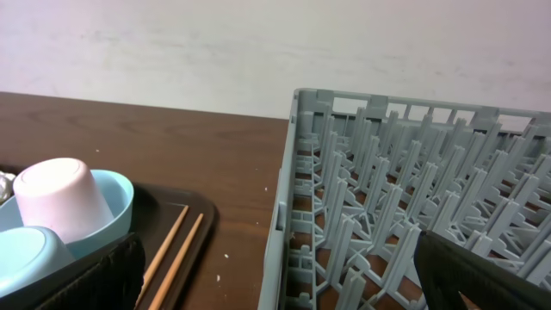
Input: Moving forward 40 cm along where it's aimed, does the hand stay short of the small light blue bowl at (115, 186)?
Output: no
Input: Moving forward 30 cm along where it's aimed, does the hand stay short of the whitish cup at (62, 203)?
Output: no
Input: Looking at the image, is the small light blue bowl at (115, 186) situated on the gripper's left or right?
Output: left
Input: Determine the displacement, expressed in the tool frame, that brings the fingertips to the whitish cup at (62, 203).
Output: left by 18.6 cm; down by 7.0 cm; forward by 13.0 cm
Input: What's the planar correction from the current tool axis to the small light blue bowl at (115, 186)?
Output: left by 17.7 cm; down by 9.1 cm
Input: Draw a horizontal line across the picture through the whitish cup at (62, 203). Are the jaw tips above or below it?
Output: below
